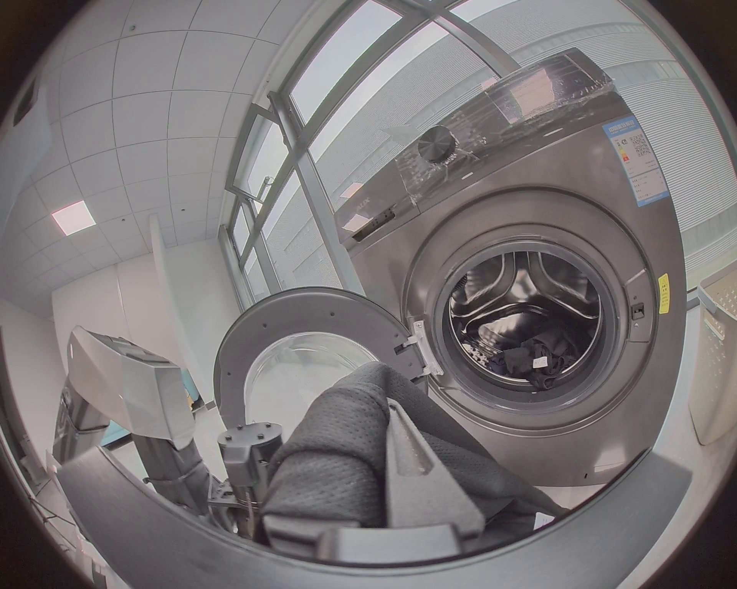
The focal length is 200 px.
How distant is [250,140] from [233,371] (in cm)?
258.9

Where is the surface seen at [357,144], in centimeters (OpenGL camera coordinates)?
(-7.7, 103.7, -118.4)

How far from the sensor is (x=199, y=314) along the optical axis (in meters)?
2.606

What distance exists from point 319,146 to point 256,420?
1833mm

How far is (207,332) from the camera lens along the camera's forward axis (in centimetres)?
260.7

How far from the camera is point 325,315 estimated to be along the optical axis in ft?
1.179

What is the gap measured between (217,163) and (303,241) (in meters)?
1.672

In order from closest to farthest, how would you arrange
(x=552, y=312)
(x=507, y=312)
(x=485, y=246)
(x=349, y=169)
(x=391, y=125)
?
(x=485, y=246) → (x=552, y=312) → (x=507, y=312) → (x=391, y=125) → (x=349, y=169)

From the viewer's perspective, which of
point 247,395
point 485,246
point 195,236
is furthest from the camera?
point 195,236

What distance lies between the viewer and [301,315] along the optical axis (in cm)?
35.3

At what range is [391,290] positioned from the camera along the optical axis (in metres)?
0.419

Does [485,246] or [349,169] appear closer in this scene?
[485,246]

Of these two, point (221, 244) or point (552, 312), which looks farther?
point (221, 244)

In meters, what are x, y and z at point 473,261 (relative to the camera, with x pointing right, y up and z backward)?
(0.163, 0.051, -0.288)

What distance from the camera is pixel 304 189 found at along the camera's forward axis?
1.423m

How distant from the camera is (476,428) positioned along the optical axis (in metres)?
0.369

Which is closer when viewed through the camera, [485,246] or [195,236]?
[485,246]

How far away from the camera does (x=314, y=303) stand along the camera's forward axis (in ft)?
1.173

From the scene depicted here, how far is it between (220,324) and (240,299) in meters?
0.541

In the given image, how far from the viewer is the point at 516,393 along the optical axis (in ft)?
1.062

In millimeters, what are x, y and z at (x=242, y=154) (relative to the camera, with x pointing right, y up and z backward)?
(-1519, 1676, -1843)

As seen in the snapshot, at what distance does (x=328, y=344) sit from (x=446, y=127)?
1.333 feet

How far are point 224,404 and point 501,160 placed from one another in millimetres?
643
